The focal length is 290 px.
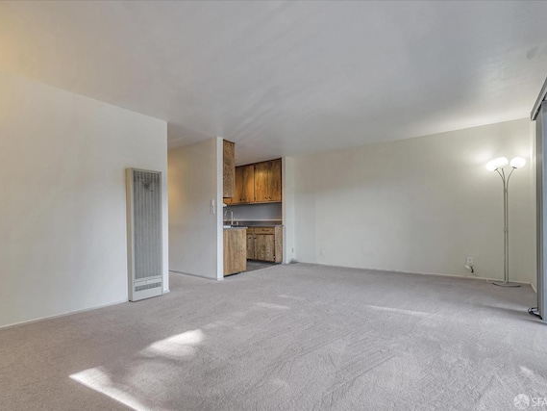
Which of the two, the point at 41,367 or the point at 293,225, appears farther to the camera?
the point at 293,225

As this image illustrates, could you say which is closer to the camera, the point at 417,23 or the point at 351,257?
the point at 417,23

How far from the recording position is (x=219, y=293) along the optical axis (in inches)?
159

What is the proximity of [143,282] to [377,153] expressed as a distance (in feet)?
15.4

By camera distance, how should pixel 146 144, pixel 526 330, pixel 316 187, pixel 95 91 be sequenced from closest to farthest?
pixel 526 330, pixel 95 91, pixel 146 144, pixel 316 187

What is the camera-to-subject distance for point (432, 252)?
5082mm

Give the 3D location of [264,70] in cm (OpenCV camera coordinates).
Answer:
(-8, -127, 273)

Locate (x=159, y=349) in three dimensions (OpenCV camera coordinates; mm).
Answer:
(-903, 1138, 2268)

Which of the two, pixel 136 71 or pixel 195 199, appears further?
pixel 195 199

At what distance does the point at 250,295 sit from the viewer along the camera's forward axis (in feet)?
12.7

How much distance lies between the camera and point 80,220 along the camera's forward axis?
326 cm

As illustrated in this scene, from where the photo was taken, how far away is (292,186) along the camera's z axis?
695 centimetres

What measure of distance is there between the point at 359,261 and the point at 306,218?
1.54 meters

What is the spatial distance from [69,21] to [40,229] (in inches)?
80.7

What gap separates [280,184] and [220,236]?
97.4 inches

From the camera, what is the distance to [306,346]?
230cm

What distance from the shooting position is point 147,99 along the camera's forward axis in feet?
11.1

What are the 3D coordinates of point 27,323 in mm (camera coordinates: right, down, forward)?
(-2420, 1163, 2816)

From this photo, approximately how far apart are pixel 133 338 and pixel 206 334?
24.7 inches

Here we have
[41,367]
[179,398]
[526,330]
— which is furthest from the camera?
[526,330]

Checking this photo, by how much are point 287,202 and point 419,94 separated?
3920 mm

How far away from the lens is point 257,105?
3.62 metres

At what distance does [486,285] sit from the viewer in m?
4.26
